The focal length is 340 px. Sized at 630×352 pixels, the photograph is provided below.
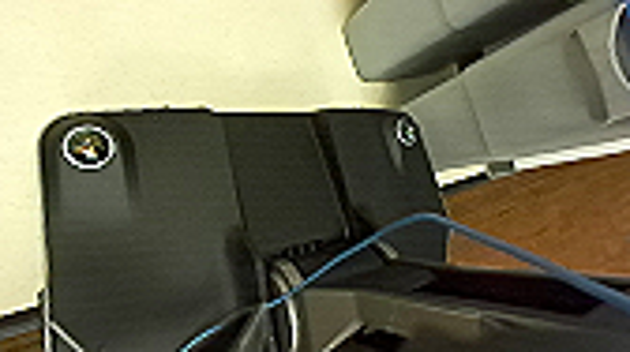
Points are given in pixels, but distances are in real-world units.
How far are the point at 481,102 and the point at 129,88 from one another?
0.735m

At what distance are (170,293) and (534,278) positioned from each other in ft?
1.279

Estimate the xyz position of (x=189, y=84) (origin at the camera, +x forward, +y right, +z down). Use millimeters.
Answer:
(789, -291, -213)

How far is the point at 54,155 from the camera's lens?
0.398 m

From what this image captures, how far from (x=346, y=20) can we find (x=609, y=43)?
708 millimetres

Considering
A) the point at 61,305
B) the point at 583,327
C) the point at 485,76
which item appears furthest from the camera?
the point at 485,76

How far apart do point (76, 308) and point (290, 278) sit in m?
0.240

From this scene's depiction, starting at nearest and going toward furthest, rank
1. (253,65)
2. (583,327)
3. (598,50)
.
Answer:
(583,327), (598,50), (253,65)

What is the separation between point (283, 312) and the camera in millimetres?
391

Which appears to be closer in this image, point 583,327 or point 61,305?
point 583,327

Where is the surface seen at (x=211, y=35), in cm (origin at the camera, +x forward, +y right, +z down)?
(83.7, -25.3, -34.7)

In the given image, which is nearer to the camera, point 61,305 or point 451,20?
point 61,305

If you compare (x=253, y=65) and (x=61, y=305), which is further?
(x=253, y=65)

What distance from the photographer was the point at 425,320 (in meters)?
0.255

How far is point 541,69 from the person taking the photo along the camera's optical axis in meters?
0.619

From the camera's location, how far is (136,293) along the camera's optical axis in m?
0.410

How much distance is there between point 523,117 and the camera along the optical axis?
0.647m

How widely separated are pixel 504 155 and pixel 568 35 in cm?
23.3

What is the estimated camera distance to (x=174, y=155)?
467 millimetres

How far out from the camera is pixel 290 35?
0.948 metres

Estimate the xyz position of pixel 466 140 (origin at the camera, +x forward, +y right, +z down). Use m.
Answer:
(0.744, 0.332, -0.078)

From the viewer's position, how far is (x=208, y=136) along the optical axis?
495mm

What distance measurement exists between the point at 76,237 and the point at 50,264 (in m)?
0.036
